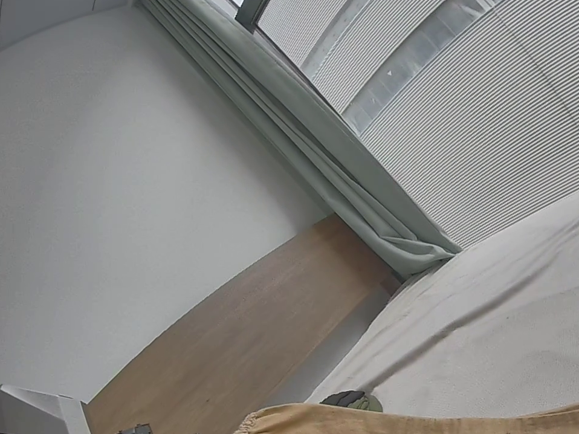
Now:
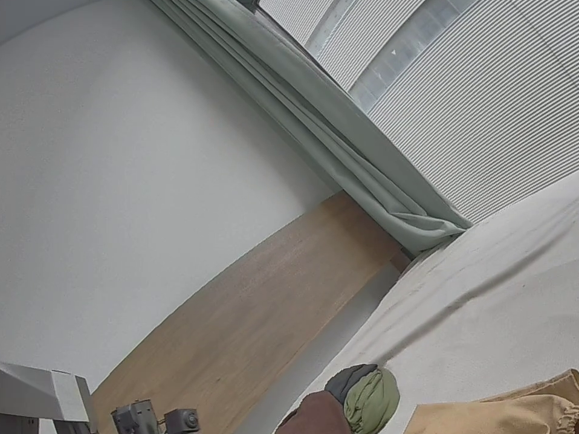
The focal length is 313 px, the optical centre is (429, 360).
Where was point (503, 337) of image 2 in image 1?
[486, 370]
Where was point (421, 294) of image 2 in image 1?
[409, 320]
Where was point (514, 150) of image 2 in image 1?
[502, 177]
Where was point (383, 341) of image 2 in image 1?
[371, 367]
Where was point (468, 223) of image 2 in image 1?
[457, 249]
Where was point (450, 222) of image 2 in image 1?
[440, 246]
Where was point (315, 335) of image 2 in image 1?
[305, 357]
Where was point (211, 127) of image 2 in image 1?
[207, 147]
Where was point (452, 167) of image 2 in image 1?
[442, 192]
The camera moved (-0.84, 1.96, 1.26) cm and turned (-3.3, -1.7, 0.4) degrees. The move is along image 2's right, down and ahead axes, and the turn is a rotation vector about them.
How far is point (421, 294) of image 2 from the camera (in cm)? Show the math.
Match in image 1: (409, 320)
Lens distortion: small
Without the rotation = (409, 320) rotated by (3.3, 1.7, -0.4) degrees = (418, 302)
Parallax in y = 302 - 294 = 8 px, too small to triangulate
Depth ≈ 88.8 cm
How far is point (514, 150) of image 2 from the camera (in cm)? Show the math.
Match in image 1: (502, 177)
Lens distortion: too large to triangulate
Depth ≈ 98.3 cm
